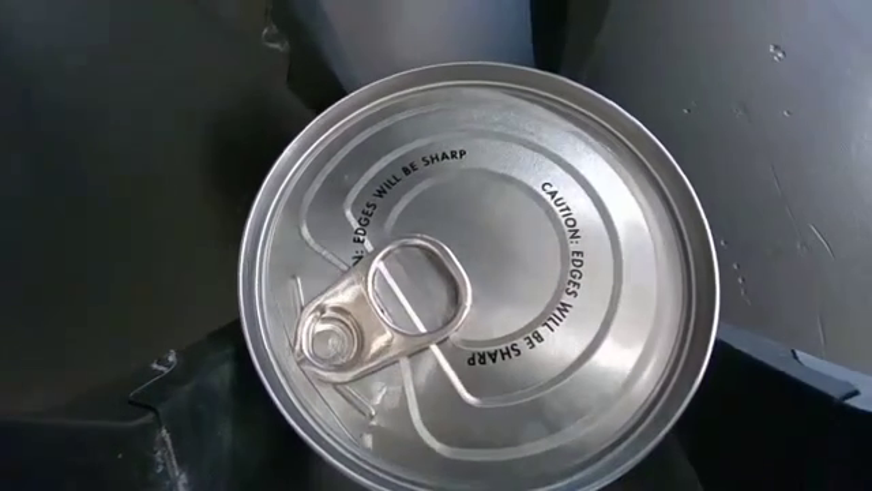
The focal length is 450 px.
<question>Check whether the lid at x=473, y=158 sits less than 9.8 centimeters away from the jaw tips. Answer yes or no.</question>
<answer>Yes</answer>
